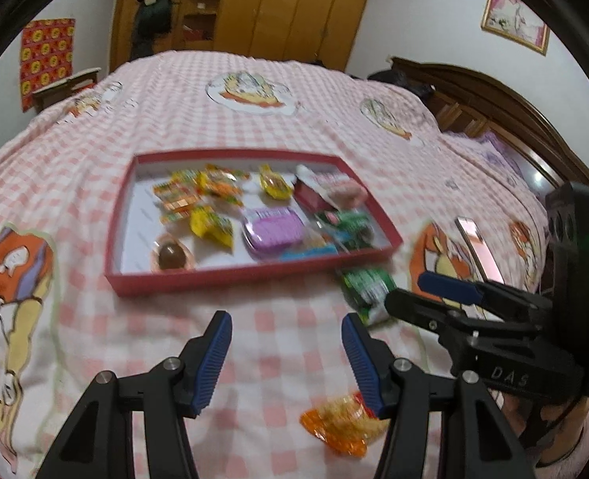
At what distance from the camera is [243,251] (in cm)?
21.6

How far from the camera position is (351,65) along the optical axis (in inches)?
92.48

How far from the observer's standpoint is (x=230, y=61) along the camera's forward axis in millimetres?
713

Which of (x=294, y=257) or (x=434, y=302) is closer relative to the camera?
(x=434, y=302)

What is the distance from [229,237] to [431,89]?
186.6cm

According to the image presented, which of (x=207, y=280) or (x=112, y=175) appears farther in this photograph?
(x=112, y=175)

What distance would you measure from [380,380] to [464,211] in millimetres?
535

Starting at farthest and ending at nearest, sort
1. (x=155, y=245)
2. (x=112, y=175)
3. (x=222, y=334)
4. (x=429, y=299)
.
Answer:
(x=112, y=175), (x=155, y=245), (x=429, y=299), (x=222, y=334)

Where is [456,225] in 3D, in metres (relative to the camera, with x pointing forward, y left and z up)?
(0.407, -0.326, 0.032)

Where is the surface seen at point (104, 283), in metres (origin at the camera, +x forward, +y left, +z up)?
(0.154, 0.159, -0.034)

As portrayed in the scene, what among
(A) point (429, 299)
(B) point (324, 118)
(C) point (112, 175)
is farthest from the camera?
(B) point (324, 118)

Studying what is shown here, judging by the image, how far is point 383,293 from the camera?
198 mm

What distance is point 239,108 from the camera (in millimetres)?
525

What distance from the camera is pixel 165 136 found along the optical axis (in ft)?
1.12

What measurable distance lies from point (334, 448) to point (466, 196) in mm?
646

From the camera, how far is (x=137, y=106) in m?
0.42

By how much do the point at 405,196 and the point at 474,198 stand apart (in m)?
0.41

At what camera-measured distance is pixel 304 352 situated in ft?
0.57

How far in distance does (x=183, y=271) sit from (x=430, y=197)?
464 millimetres

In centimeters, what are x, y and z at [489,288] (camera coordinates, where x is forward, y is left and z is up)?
(13.7, -14.8, -3.4)

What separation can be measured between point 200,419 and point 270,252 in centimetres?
15.0

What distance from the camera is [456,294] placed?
158mm

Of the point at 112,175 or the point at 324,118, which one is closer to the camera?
the point at 112,175
